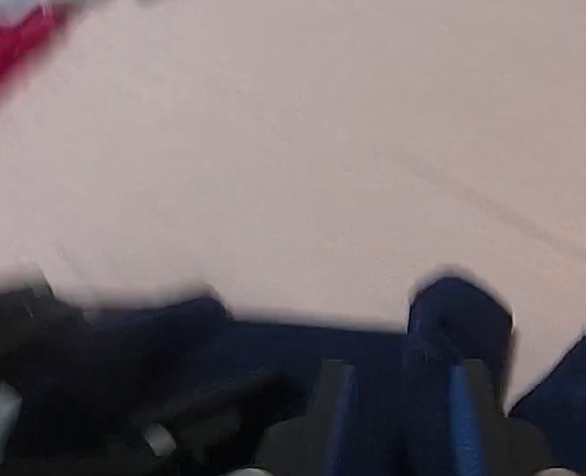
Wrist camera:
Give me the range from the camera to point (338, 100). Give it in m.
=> ~0.247 m
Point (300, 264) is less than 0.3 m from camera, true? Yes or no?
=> yes
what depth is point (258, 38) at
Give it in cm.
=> ~29.3 cm
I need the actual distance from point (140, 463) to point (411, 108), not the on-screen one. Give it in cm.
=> ~17.6 cm
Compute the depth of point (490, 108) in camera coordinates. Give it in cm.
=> ~21.5 cm
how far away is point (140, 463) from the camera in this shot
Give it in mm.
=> ~124 mm
